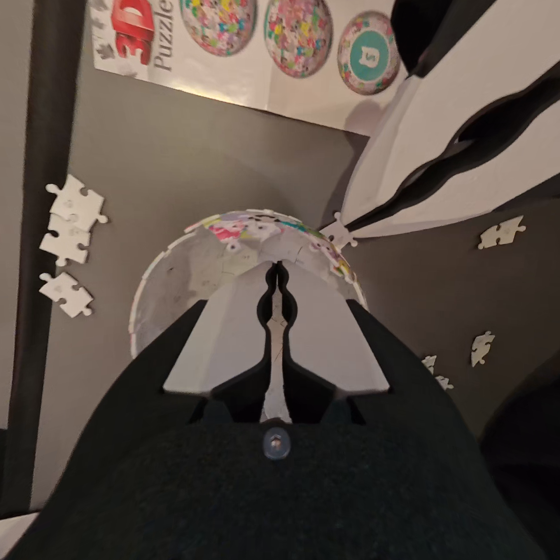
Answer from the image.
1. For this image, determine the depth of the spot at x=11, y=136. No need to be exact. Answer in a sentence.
Measured from the camera, the spot at x=11, y=136 is 0.15 m away.
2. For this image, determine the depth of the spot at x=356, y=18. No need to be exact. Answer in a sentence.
Measured from the camera, the spot at x=356, y=18 is 0.15 m away.
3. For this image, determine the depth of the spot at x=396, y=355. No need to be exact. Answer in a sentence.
Measured from the camera, the spot at x=396, y=355 is 0.07 m away.
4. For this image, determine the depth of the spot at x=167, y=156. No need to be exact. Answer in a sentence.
Measured from the camera, the spot at x=167, y=156 is 0.17 m away.
